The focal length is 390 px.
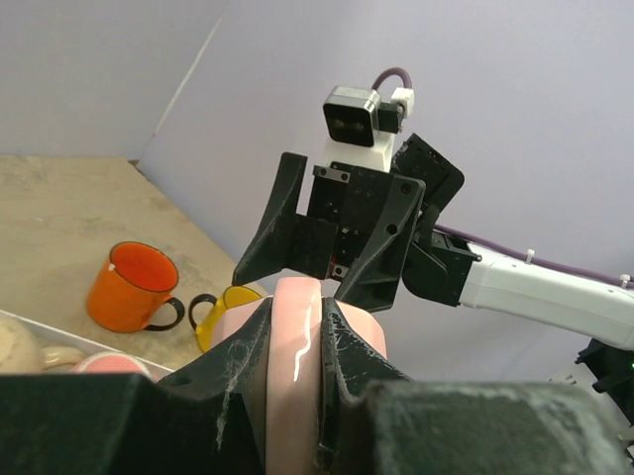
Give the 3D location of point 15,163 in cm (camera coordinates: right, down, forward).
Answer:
(-48.4, -12.2, 60.0)

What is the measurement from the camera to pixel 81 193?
65.1 cm

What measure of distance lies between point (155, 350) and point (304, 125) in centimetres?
48.7

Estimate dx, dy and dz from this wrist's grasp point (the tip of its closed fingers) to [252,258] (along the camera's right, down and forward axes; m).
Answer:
(-0.043, -0.012, 0.134)

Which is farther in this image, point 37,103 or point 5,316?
point 37,103

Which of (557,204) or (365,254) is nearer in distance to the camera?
(365,254)

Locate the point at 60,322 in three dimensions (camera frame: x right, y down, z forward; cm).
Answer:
(-30.8, 9.6, 44.9)

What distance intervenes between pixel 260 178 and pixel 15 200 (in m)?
0.410

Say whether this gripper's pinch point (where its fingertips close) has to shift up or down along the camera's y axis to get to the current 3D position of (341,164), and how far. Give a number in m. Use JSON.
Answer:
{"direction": "up", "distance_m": 0.090}

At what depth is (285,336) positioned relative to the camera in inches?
4.11

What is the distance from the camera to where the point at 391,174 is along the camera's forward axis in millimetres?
301

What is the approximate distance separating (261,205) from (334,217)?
500 mm

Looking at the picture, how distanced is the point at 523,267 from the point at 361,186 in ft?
0.651

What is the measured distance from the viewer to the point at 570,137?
62.7 cm

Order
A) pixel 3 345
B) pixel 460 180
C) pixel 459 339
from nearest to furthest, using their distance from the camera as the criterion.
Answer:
pixel 3 345 → pixel 460 180 → pixel 459 339

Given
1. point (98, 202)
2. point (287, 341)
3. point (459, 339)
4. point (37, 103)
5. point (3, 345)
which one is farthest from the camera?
point (459, 339)

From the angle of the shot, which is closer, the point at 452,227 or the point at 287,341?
the point at 287,341

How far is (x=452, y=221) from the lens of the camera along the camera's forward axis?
70.5cm

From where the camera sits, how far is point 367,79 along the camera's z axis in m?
0.709

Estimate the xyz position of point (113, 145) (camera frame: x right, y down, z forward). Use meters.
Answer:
(-0.428, -0.195, 0.783)

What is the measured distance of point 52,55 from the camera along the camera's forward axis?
1.832 feet

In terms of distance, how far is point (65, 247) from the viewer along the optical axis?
1.765 feet

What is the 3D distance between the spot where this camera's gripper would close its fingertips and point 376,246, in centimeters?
13.4

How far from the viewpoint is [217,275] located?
0.727 meters

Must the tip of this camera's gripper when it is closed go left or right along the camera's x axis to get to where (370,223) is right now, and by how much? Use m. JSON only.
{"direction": "right", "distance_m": 0.048}

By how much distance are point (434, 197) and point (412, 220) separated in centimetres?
10.2

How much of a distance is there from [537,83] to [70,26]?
0.724 m
